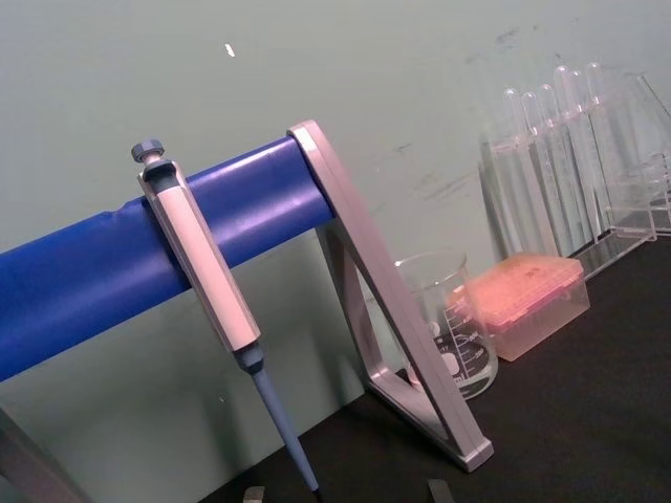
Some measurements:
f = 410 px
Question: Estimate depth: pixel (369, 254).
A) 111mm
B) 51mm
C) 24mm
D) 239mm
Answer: D

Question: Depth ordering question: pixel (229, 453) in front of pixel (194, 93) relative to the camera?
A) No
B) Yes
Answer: A

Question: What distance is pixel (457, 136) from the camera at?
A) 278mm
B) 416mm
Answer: B

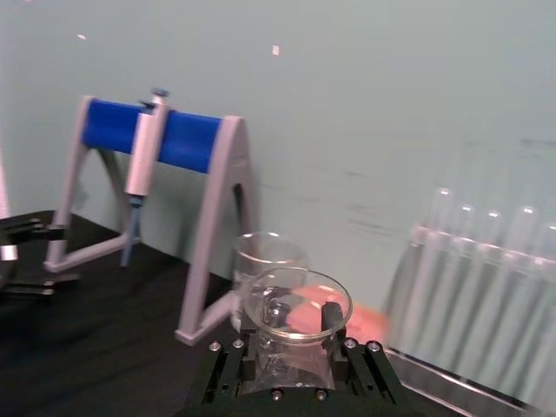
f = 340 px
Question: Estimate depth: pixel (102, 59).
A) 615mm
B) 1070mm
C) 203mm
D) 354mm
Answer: A

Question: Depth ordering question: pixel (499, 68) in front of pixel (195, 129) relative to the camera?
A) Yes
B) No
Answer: A

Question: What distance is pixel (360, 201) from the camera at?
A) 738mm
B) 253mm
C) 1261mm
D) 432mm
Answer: D

